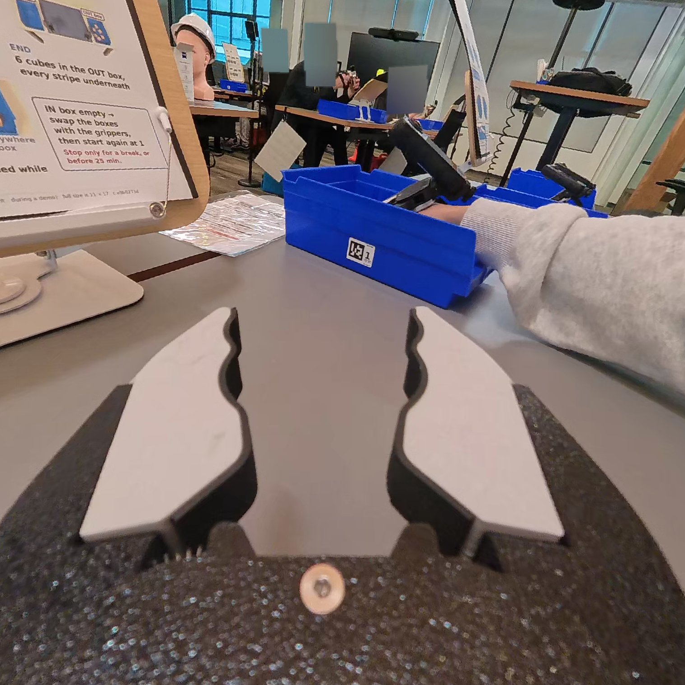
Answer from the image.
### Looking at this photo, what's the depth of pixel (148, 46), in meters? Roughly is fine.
Roughly 0.29 m

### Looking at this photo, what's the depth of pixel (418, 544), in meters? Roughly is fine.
Roughly 0.06 m

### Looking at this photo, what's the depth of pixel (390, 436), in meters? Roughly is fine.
Roughly 0.27 m

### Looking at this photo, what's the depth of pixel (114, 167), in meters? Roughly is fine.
Roughly 0.27 m

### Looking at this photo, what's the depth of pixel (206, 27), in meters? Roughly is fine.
Roughly 1.95 m

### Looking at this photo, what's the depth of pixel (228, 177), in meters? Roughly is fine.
Roughly 3.88 m

